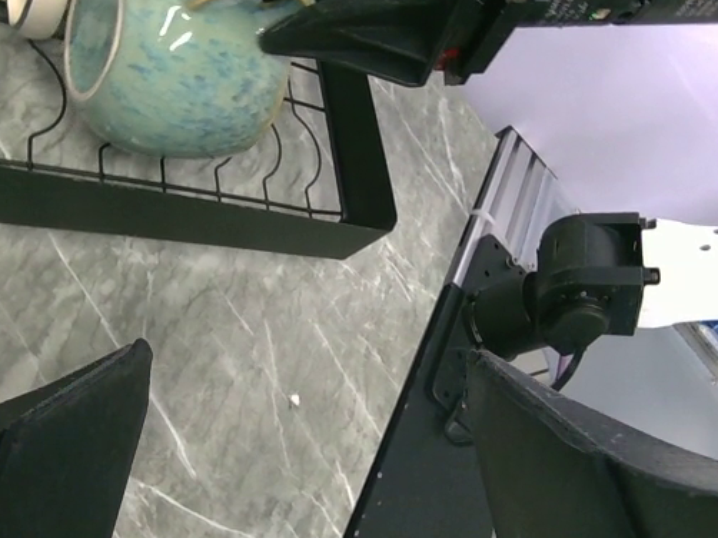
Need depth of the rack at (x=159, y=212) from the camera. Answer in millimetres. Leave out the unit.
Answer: 278
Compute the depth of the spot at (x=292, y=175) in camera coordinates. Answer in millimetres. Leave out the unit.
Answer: 415
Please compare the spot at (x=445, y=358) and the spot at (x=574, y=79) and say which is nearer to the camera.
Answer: spot at (x=445, y=358)
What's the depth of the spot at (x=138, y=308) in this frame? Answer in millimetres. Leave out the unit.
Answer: 310
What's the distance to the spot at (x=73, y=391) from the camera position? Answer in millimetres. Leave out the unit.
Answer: 104
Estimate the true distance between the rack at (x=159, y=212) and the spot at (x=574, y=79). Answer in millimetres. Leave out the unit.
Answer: 506
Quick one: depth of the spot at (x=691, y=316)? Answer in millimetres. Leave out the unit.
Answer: 386
